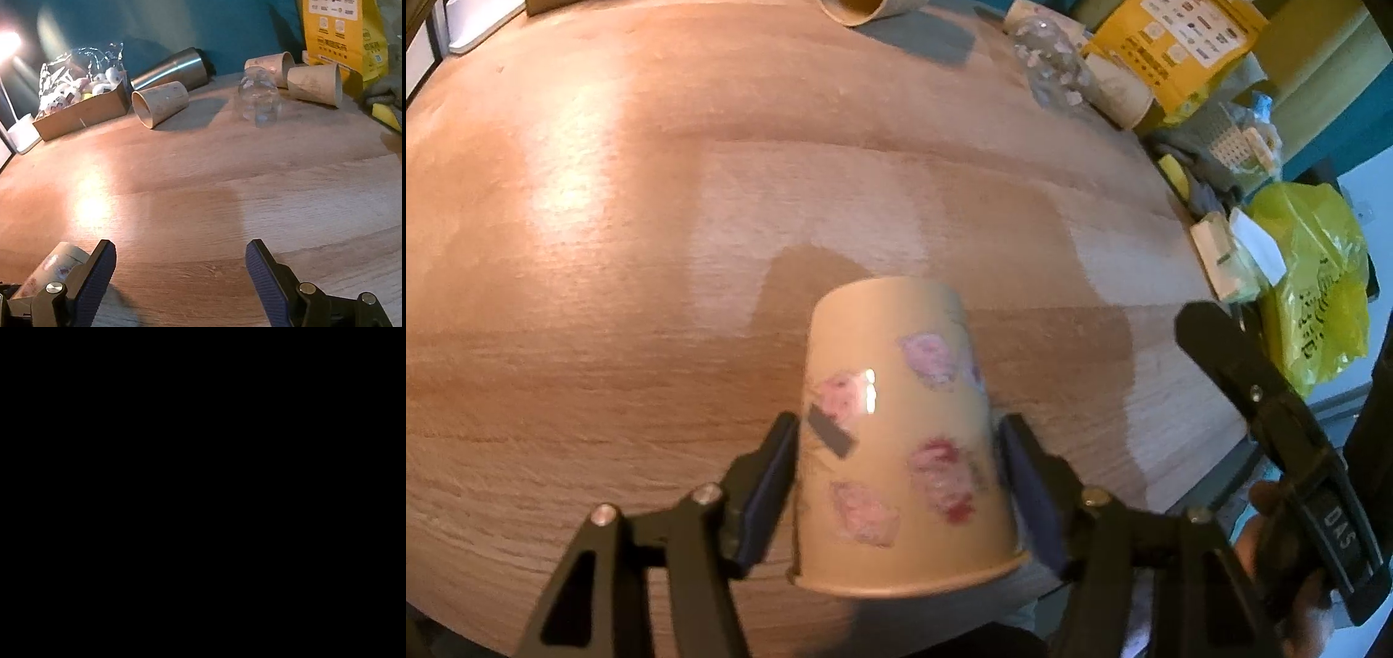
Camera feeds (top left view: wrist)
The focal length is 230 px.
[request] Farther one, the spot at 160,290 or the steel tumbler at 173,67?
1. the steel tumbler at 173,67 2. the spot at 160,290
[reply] 1
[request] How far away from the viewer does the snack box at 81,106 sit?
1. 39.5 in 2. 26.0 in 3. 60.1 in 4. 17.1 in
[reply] 4
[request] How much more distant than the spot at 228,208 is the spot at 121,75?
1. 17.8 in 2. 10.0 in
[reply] 2
